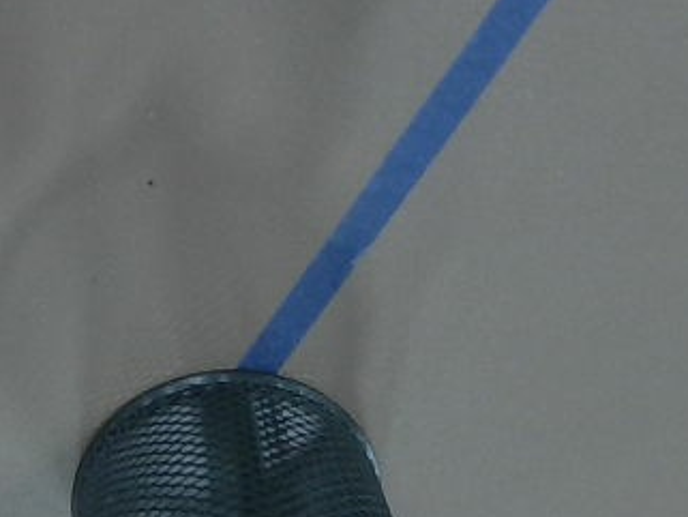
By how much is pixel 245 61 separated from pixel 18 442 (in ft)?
0.366

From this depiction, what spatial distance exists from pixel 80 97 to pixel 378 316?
3.52 inches

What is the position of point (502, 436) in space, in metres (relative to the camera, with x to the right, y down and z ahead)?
(0.042, 0.047, 0.268)

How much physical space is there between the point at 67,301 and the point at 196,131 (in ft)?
0.169

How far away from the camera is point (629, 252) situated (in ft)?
0.833

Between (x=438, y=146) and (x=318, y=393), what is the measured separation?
0.068m

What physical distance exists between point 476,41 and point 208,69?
0.196 ft

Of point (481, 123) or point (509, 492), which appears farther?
point (509, 492)

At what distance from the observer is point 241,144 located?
22.6 cm

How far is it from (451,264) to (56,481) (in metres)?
0.115

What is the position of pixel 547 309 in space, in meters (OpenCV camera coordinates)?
(0.051, 0.013, 0.256)

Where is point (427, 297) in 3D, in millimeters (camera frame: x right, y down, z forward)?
(20, 10, 249)

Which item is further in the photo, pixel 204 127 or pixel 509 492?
pixel 509 492

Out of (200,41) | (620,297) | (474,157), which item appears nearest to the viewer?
(200,41)

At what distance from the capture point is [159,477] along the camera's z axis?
0.708 ft

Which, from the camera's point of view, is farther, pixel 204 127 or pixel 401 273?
pixel 401 273

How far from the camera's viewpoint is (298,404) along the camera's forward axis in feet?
0.799

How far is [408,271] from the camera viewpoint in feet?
0.805

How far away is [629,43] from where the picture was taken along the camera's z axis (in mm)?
234

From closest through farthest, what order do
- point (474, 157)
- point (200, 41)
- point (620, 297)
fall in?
point (200, 41) < point (474, 157) < point (620, 297)

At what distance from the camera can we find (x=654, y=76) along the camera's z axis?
238 millimetres

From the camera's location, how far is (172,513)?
0.203 meters

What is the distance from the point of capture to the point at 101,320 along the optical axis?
0.774ft
